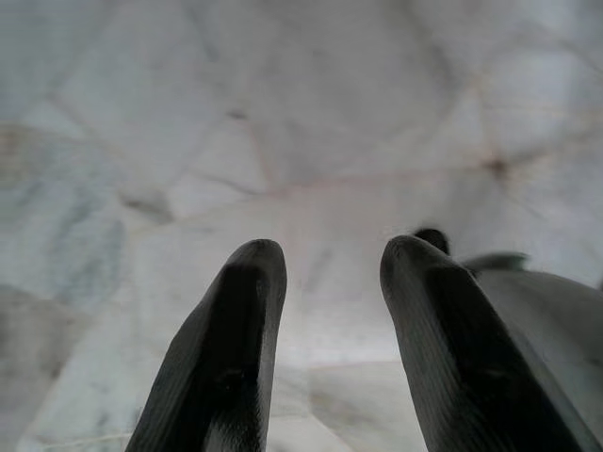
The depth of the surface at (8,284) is 86.2 centimetres.
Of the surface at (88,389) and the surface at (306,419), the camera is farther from the surface at (88,389).
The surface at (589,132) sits 62.2 centimetres from the camera.
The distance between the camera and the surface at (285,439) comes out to 70.5 centimetres.
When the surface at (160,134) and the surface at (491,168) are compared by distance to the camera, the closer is the surface at (491,168).
